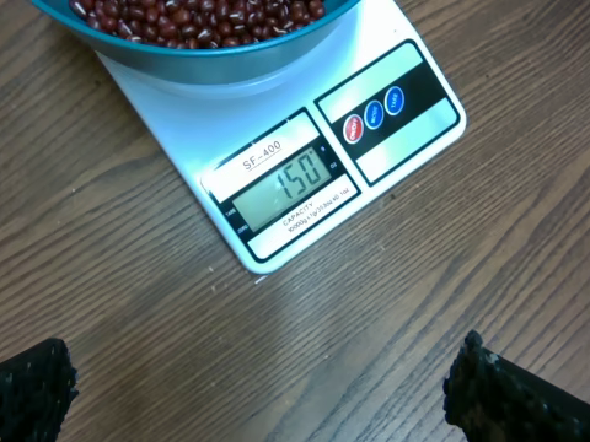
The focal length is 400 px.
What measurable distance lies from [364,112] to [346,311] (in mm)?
111

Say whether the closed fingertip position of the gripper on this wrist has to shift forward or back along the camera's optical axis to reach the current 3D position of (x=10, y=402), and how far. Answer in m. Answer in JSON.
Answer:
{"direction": "back", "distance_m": 0.024}

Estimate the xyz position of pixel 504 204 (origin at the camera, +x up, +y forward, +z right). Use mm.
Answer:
(10, 247, 125)

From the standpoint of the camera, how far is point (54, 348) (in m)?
0.085

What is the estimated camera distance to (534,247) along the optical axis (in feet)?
0.811

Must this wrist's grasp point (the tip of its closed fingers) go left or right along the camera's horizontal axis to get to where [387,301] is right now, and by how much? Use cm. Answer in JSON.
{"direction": "right", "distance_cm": 5.9}

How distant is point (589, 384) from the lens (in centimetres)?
24.4

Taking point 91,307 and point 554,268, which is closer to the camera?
point 91,307

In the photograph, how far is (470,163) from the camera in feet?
0.809

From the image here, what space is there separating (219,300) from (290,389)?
63 millimetres

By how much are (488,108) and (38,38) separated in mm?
269

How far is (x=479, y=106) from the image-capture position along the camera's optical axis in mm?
251

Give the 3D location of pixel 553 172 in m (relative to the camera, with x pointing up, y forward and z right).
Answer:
(0.030, 0.254, 0.158)

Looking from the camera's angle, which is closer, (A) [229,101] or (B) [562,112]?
(A) [229,101]

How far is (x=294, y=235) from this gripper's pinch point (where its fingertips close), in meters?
0.120

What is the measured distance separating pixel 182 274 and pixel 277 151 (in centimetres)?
8.4

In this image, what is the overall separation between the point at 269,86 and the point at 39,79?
0.430 ft

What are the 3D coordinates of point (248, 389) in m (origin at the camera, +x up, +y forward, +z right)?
(-0.092, 0.215, -0.025)

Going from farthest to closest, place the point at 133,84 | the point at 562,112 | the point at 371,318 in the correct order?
1. the point at 562,112
2. the point at 371,318
3. the point at 133,84

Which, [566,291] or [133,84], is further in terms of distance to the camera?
[566,291]

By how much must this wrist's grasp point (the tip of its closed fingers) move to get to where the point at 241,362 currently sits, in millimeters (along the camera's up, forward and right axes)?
(-44, 121, -22)

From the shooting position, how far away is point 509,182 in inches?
9.80

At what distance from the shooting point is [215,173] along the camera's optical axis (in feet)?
0.668

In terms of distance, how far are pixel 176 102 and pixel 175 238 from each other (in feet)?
0.239

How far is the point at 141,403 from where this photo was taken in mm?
206

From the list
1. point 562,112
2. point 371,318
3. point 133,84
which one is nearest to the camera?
point 133,84

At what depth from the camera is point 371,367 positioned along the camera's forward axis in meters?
0.226
